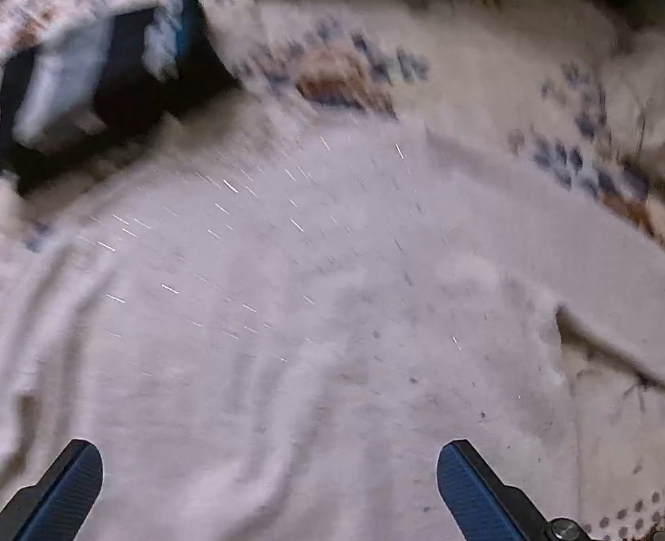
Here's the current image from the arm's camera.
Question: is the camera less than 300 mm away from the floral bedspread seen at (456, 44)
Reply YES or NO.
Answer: NO

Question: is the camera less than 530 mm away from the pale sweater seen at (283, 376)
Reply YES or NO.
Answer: YES

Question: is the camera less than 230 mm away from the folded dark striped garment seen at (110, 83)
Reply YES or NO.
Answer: NO

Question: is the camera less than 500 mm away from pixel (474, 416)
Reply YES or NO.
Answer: YES

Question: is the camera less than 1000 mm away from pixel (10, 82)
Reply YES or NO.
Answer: YES

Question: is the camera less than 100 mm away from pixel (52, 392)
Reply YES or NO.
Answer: NO

